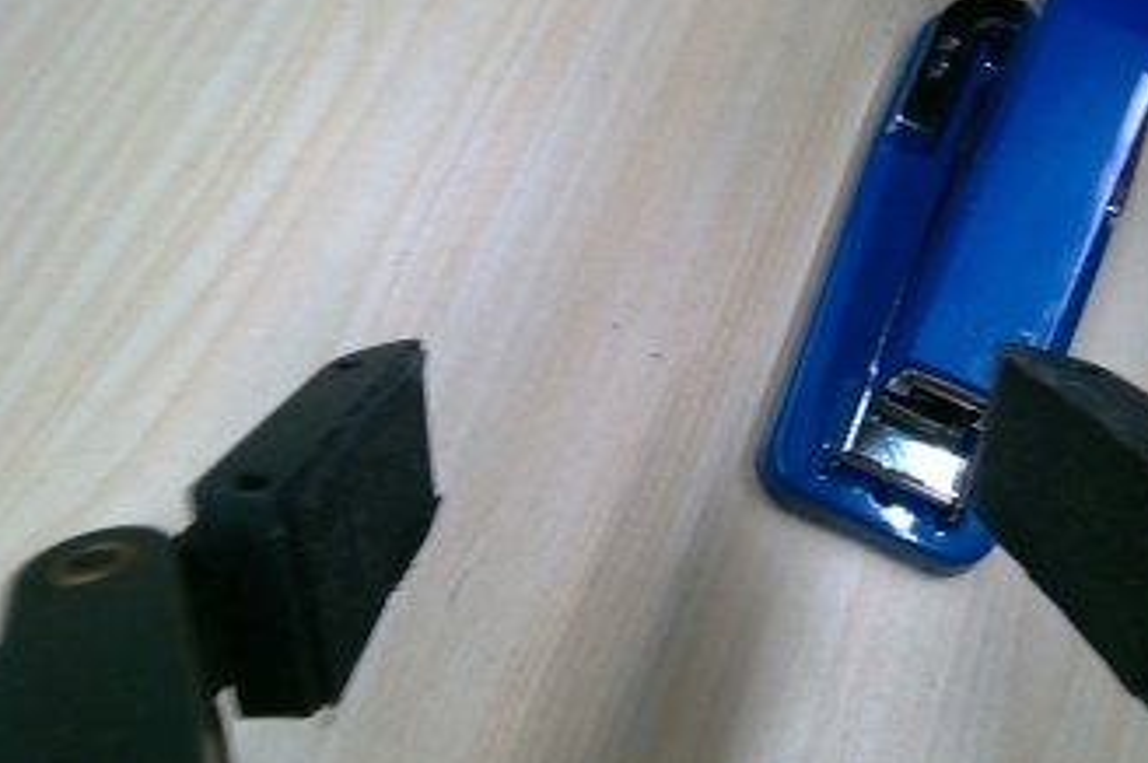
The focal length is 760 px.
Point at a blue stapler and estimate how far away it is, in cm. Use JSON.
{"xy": [992, 187], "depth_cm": 13.7}
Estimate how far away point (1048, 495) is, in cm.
8.8
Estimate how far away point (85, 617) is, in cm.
6.0
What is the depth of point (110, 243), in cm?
16.8
